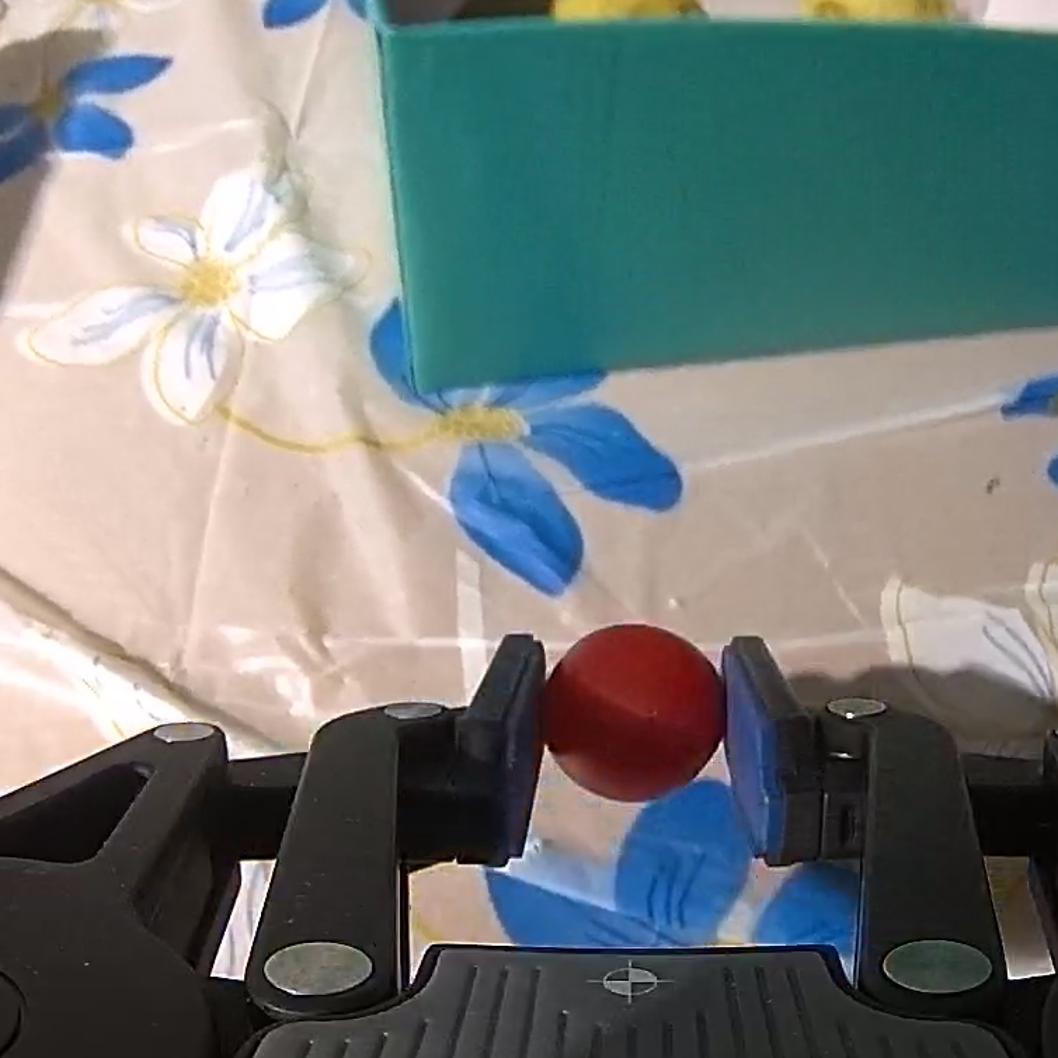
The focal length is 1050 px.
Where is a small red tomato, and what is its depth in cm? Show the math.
Location: (632, 730)
Endpoints: (569, 777), (697, 649)
Size in pixels = √((697 − 569)² + (777 − 649)²) = 181 px
Physical size ≈ 2.4 cm
Distance = focal length × physical size ÷ size in pixels = 1050 × 2.4 ÷ 181 = 13.9 cm
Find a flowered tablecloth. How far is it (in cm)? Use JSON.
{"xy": [765, 496], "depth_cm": 26.9}
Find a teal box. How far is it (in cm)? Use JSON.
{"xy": [821, 201], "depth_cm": 25.9}
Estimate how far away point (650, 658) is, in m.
0.135
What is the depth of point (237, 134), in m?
0.355
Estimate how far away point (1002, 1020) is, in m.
0.057
